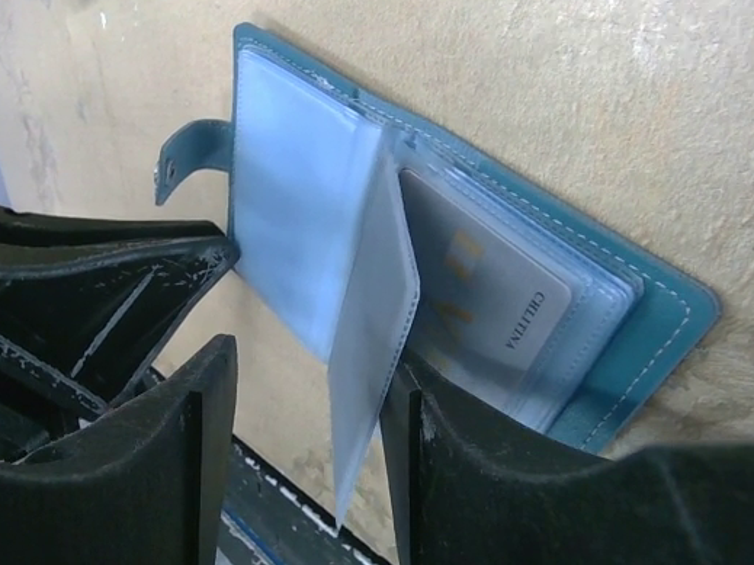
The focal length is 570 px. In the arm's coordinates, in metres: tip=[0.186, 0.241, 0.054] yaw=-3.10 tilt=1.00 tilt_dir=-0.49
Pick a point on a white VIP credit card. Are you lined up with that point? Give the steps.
White VIP credit card: pixel (493, 305)
Where the gripper would land if lowered straight down: (355, 326)
Error right in the image ≈ 0.033 m
Error up in the image ≈ 0.016 m
Image right, in the arm's axes = (cos(yaw), sin(yaw)) = (cos(-3.10), sin(-3.10)) = (-0.999, -0.042)
Image up, in the arm's axes = (-sin(yaw), cos(yaw)) = (0.042, -0.999)
Move = error right · image right + error up · image up = 0.033 · (-0.999, -0.042) + 0.016 · (0.042, -0.999) = (-0.032, -0.017) m
Target = tip + move = (0.186, 0.241) + (-0.032, -0.017) = (0.154, 0.224) m
Distance to move = √((-0.032)² + (-0.017)²) = 0.036 m
Lined up (within 0.02 m)? 0.036 ≥ 0.02, so no
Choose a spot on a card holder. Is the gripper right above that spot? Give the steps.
Card holder: pixel (324, 160)
Where the gripper would land if lowered straight down: (355, 326)
Error right in the image ≈ -0.031 m
Error up in the image ≈ 0.038 m
Image right, in the arm's axes = (cos(yaw), sin(yaw)) = (cos(-3.10), sin(-3.10)) = (-0.999, -0.042)
Image up, in the arm's axes = (-sin(yaw), cos(yaw)) = (0.042, -0.999)
Move = error right · image right + error up · image up = -0.031 · (-0.999, -0.042) + 0.038 · (0.042, -0.999) = (0.033, -0.037) m
Target = tip + move = (0.186, 0.241) + (0.033, -0.037) = (0.219, 0.204) m
Distance to move = √(0.033² + (-0.037)²) = 0.050 m
Lined up (within 0.02 m)? 0.050 ≥ 0.02, so no
